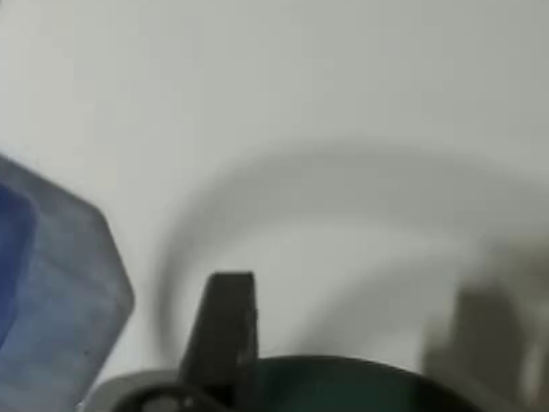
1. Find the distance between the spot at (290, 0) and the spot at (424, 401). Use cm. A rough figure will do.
15 centimeters.
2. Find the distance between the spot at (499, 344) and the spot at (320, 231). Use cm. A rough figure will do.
9 centimeters.
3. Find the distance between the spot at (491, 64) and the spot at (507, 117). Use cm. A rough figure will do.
2 centimeters.
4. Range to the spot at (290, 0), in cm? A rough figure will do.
31 centimeters.
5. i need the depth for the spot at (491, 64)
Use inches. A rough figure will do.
13 inches.
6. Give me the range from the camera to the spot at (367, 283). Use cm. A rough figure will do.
35 centimeters.
